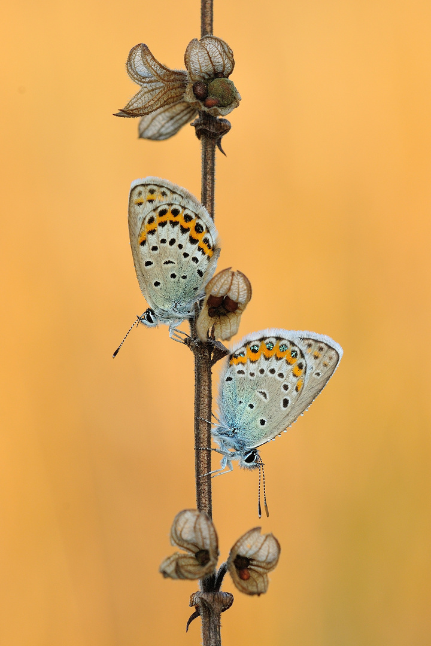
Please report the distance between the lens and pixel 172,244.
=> Maybe 9.0 centimeters.
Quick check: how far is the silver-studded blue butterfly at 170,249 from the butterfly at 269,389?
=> Roughly 1.6 centimeters in a straight line.
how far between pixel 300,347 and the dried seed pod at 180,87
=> roughly 2.6 centimeters
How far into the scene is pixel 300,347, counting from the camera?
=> Looks like 9.1 centimeters.
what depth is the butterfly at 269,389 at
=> The butterfly at 269,389 sits about 9.2 centimeters away.
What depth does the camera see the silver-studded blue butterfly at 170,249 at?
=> Somewhere near 9.0 centimeters.
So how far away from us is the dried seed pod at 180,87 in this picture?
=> It's roughly 9.1 centimeters from the lens.
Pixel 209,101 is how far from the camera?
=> Roughly 8.5 centimeters.
